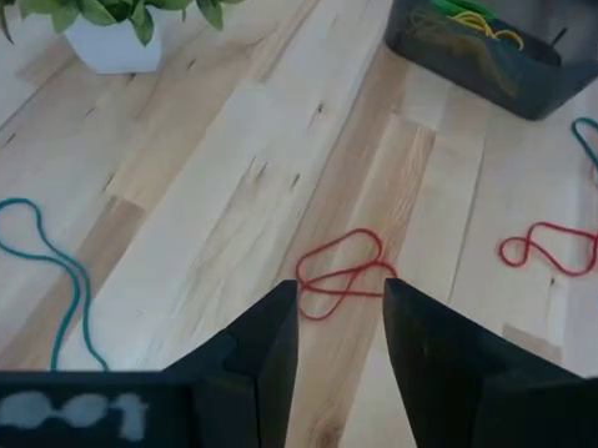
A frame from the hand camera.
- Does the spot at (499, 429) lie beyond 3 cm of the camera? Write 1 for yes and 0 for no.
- 1
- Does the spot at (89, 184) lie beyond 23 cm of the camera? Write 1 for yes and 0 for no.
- 1
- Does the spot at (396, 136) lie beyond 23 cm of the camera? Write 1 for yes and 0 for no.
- 1
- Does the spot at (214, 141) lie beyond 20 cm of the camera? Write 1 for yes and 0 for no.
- 1
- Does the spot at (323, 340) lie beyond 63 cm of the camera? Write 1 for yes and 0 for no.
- 0
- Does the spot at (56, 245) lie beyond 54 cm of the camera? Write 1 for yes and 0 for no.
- 0
